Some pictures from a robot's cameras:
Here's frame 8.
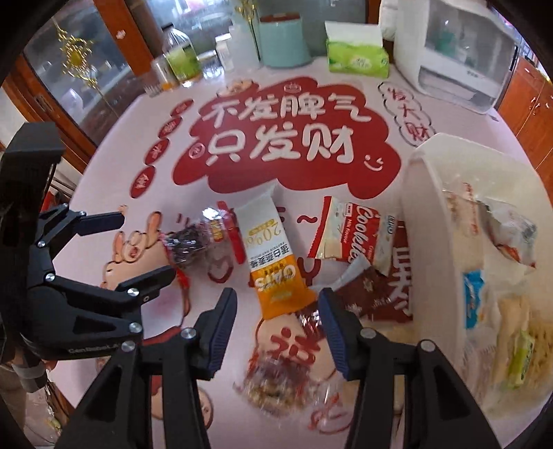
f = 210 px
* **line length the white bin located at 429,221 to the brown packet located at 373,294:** 79 millimeters
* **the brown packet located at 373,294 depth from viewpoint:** 167 millimeters
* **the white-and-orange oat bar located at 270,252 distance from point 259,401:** 133 millimeters
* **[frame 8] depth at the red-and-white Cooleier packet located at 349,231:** 191 millimeters
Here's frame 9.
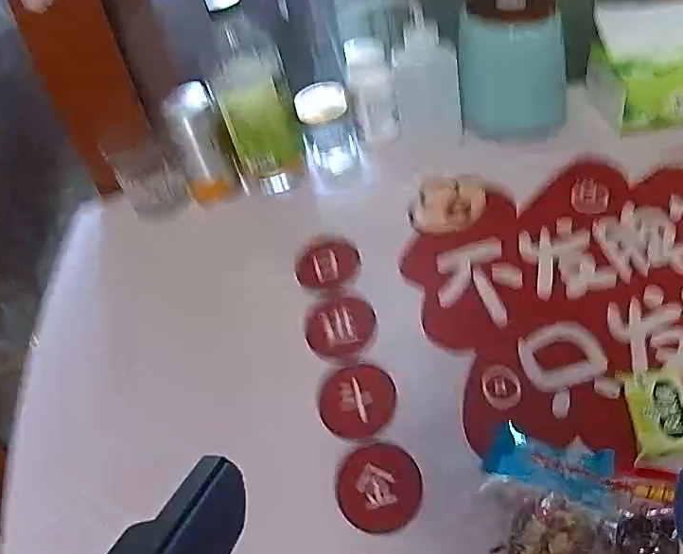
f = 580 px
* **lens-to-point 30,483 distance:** 405 millimeters
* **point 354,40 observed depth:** 567 millimeters
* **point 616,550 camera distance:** 263 millimeters
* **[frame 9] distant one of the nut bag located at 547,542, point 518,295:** point 518,295
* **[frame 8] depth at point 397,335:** 138 millimeters
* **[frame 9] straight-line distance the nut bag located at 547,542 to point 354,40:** 496 millimeters
